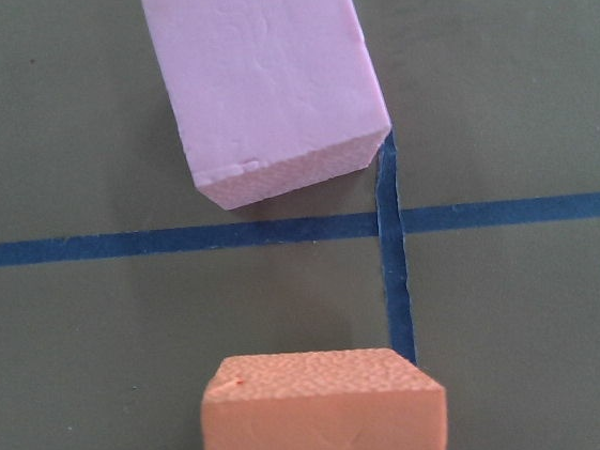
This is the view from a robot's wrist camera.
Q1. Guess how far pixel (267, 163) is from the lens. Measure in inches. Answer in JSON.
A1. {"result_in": 5.6}

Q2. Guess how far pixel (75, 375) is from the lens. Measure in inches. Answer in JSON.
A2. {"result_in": 7.6}

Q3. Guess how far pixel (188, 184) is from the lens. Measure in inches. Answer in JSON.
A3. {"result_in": 7.9}

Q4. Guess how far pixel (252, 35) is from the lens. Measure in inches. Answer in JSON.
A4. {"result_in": 5.7}

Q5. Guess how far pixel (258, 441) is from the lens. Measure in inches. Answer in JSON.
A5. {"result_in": 4.4}

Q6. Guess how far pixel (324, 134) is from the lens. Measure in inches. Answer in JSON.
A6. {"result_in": 5.6}

